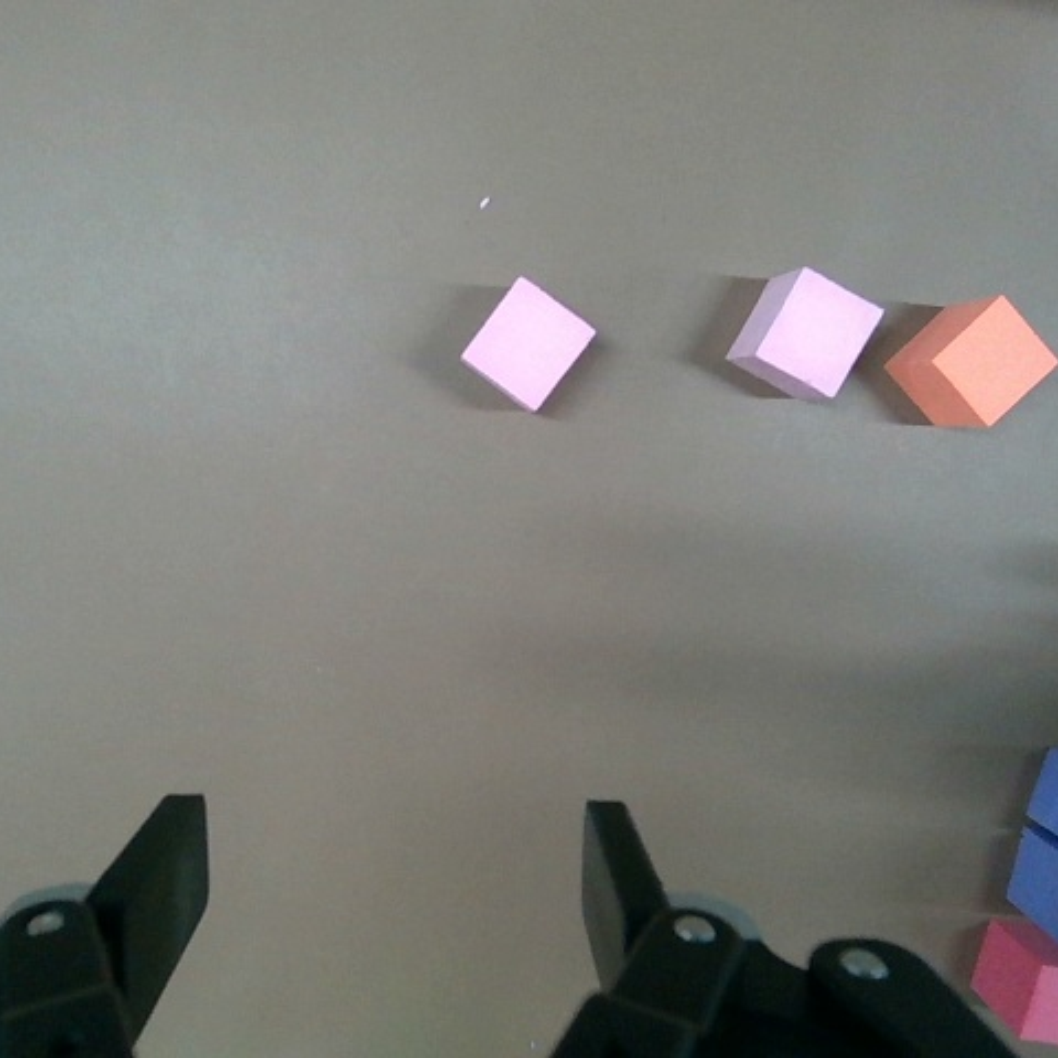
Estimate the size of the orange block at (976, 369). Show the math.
Real size ≈ 8.2 cm
Endpoints: (932, 318), (1010, 408)
Size in the image = √((1010 − 932)² + (408 − 318)²) = 119 px
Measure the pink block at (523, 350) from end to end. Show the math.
Real size ≈ 6.5 cm
Endpoints: (496, 386), (558, 304)
Size in the image = √((558 − 496)² + (386 − 304)²) = 103 px
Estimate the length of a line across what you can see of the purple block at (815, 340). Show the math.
Real size ≈ 7.2 cm
Endpoints: (756, 307), (854, 363)
Size in the image = √((854 − 756)² + (363 − 307)²) = 113 px
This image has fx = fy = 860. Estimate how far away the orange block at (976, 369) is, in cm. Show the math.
Distance = focal length × real size ÷ size in the image = 860 × 8.2 ÷ 119 = 59.3 cm
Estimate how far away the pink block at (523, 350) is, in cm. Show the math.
Distance = focal length × real size ÷ size in the image = 860 × 6.5 ÷ 103 = 54.3 cm
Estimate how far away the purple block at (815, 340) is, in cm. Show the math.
Distance = focal length × real size ÷ size in the image = 860 × 7.2 ÷ 113 = 54.8 cm
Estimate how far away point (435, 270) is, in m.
0.59
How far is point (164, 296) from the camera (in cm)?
59.2
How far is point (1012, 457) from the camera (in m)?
0.62
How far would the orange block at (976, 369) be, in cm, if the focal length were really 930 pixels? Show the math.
Distance = focal length × real size ÷ size in the image = 930 × 8.2 ÷ 119 = 64.1 cm
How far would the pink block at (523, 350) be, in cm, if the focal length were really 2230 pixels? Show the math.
Distance = focal length × real size ÷ size in the image = 2230 × 6.5 ÷ 103 = 140.7 cm
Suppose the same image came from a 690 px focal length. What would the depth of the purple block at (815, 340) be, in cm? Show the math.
Distance = focal length × real size ÷ size in the image = 690 × 7.2 ÷ 113 = 44.0 cm
